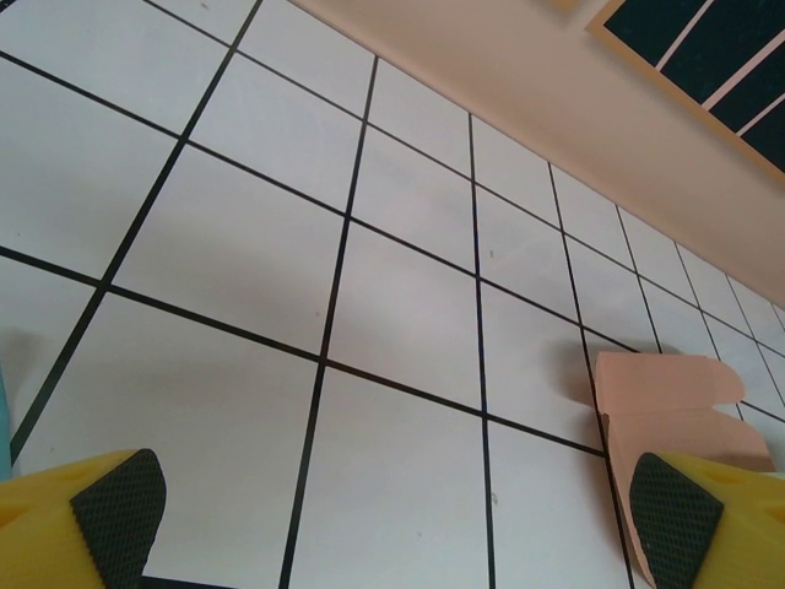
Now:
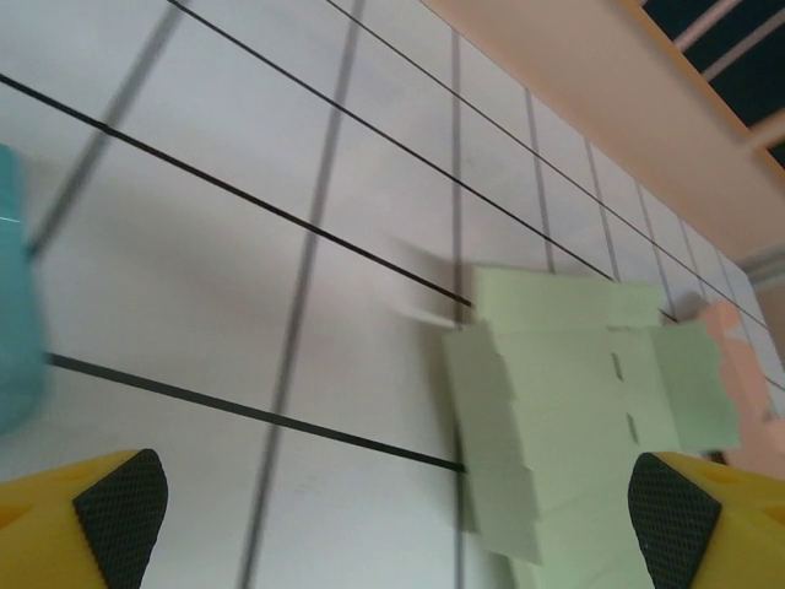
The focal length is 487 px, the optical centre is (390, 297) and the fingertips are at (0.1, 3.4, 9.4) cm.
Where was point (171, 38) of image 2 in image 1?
[171, 170]
